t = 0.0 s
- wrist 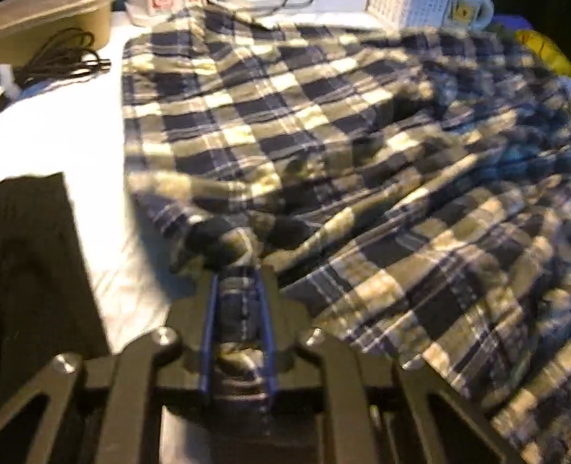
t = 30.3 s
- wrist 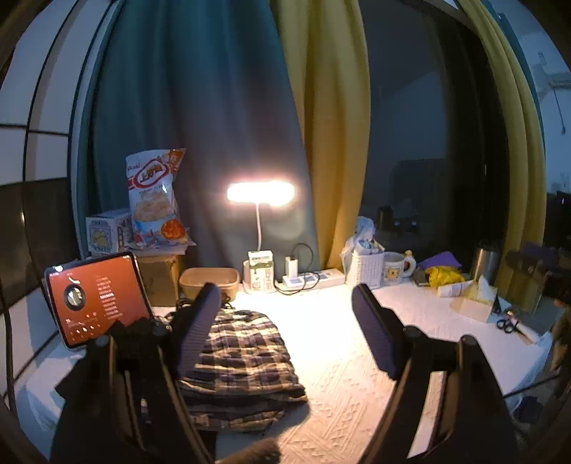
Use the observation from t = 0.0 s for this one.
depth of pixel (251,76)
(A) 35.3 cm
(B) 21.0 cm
(B)
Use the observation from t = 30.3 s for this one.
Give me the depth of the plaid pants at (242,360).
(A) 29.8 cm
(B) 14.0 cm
(A)
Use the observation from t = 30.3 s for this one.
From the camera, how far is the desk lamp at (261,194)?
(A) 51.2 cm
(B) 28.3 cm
(A)
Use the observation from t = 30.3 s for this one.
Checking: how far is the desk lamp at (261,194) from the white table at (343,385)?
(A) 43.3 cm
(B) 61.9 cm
(A)
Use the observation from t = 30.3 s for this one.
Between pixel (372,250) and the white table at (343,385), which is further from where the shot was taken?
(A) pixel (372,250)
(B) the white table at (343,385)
(A)
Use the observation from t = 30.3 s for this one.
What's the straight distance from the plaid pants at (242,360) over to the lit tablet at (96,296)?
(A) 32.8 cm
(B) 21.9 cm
(A)
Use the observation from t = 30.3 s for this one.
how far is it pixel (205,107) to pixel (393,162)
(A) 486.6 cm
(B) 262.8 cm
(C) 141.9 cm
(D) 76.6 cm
(D)
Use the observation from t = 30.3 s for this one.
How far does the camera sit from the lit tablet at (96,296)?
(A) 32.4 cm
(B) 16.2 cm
(A)
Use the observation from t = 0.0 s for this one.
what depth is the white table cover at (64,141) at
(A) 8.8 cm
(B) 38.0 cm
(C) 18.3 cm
(C)
